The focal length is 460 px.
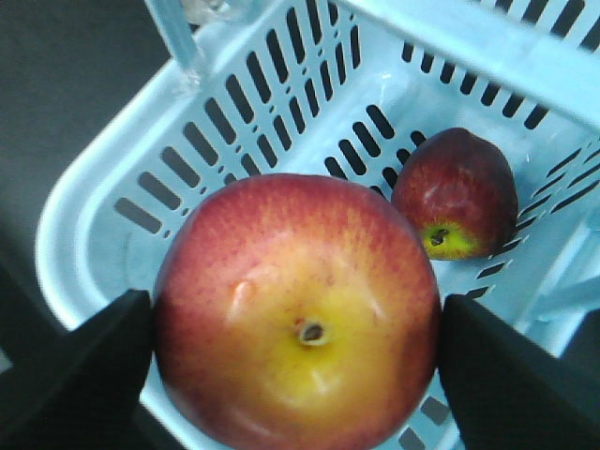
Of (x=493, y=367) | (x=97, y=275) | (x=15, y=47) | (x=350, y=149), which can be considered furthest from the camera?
(x=15, y=47)

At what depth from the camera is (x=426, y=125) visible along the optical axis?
0.350 metres

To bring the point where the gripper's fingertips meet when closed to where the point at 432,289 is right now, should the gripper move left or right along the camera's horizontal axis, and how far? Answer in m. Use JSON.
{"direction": "right", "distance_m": 0.033}

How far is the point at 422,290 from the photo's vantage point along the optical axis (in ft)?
0.378

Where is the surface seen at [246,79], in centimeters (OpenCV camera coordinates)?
(-2.9, -6.9, 24.3)

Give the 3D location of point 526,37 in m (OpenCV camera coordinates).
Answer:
(0.054, -0.042, 0.113)

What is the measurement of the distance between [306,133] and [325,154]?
0.027m

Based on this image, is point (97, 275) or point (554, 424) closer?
point (554, 424)

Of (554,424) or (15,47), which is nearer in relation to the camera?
(554,424)

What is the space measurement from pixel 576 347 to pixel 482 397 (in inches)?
10.14

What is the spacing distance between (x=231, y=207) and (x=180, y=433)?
4.49 inches

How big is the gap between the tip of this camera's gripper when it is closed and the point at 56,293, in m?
0.125

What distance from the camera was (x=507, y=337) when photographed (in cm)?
9.5

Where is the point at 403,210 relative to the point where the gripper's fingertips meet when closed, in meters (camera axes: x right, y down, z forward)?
(0.066, -0.030, 0.180)

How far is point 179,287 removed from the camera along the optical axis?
11.0 centimetres

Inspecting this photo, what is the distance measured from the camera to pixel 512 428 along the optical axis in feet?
0.281

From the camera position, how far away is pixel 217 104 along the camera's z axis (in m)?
0.249

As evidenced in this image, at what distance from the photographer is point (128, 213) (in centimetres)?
24.4

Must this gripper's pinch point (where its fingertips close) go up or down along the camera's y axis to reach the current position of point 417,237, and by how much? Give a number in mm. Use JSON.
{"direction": "up", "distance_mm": 23}

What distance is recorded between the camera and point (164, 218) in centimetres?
25.4

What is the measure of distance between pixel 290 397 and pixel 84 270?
0.456 ft

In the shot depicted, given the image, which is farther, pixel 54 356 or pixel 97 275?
pixel 97 275

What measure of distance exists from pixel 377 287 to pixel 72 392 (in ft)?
0.212

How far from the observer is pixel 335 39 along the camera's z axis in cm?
29.0

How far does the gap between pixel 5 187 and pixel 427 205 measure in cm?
34.0

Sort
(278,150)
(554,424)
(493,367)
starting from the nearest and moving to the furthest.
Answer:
(554,424) → (493,367) → (278,150)

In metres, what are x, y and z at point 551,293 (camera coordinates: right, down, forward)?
(0.101, 0.034, 0.191)
